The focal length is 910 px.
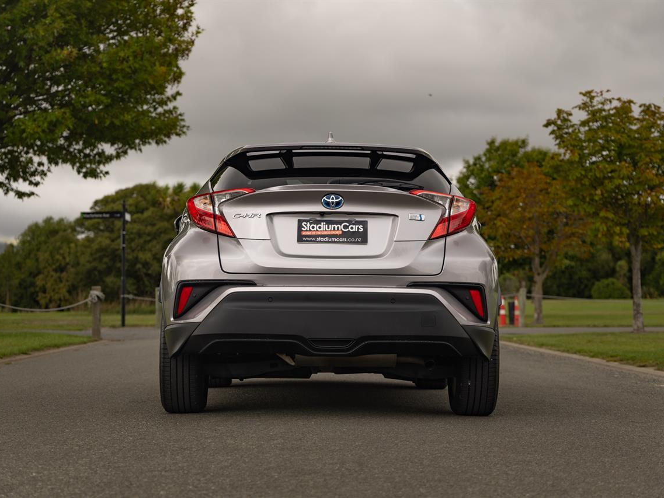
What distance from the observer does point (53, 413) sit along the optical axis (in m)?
6.39

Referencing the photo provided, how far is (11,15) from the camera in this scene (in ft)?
56.1

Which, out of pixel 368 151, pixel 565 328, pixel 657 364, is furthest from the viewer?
pixel 565 328

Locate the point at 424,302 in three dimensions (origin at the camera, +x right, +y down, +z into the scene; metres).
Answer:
(0.56, 0.33, 5.54)

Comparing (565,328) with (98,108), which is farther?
(565,328)

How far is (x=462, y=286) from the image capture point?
5650 millimetres

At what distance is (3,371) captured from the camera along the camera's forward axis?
1028 centimetres

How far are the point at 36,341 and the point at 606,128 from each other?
15.6 m

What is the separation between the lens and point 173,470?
424cm

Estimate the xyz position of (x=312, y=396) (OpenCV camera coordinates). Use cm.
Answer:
(-16, 123, 758)

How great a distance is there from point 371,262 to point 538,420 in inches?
65.9

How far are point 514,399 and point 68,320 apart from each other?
91.4 ft

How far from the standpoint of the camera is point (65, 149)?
2027cm

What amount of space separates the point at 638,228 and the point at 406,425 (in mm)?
19618

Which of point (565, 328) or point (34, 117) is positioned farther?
point (565, 328)

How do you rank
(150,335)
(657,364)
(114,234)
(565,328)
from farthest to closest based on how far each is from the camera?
(114,234), (565,328), (150,335), (657,364)

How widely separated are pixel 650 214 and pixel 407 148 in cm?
1917

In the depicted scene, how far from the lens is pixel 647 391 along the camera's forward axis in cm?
841

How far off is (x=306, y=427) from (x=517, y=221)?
31836 mm

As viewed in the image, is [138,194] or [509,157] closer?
[509,157]

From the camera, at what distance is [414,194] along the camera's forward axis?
227 inches

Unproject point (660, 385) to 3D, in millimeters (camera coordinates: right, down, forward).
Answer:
(3232, 1346, 8997)

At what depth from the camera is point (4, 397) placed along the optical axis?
24.6 ft
